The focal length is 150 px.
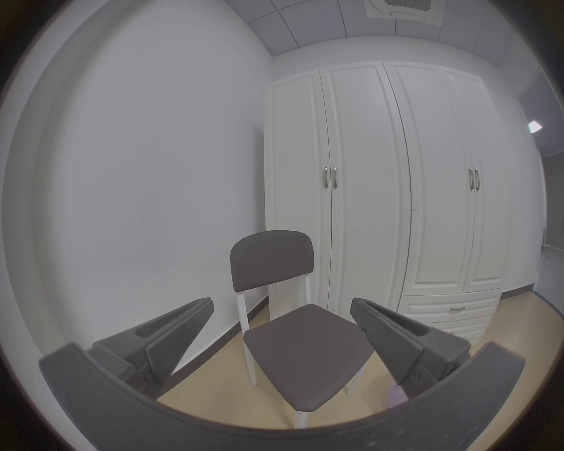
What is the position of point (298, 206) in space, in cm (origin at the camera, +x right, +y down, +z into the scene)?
(9.2, -11.2, 83.4)

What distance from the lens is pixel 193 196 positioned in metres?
0.703

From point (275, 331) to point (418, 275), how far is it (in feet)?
2.416

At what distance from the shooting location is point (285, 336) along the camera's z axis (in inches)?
18.83

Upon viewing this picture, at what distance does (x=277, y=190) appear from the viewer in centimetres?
87.8

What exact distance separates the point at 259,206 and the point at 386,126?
102.4cm

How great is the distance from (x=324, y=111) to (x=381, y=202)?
584mm

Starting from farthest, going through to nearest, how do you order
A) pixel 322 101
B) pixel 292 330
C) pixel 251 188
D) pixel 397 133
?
1. pixel 251 188
2. pixel 322 101
3. pixel 397 133
4. pixel 292 330

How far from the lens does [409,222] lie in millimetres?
596

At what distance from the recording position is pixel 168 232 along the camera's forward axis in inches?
23.06

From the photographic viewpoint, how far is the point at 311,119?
0.741 m

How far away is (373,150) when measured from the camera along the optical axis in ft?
2.067

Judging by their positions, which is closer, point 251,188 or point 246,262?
point 246,262

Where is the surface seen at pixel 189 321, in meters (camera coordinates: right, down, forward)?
(-0.049, 0.050, 0.064)

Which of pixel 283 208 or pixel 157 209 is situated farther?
pixel 283 208

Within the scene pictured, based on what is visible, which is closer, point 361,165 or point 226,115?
point 361,165

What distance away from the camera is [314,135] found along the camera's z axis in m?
0.747

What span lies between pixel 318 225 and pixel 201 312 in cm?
76.0

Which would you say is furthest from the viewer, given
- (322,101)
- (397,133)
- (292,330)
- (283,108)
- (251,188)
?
(251,188)

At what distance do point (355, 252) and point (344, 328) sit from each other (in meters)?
0.373

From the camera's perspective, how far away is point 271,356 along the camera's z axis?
1.255ft

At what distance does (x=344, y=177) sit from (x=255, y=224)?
2.447 ft

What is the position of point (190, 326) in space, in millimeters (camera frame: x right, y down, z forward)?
(-49, 54, 65)
